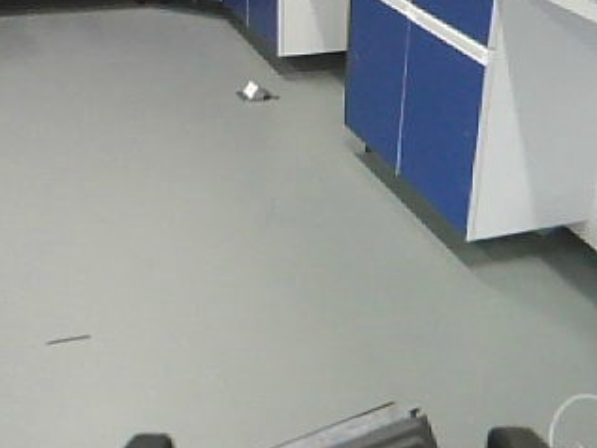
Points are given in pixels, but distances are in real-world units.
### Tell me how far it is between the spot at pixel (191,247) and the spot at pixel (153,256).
approx. 0.10 m

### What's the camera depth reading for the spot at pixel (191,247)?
approx. 2.34 m

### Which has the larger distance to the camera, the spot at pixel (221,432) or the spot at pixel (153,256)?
the spot at pixel (153,256)

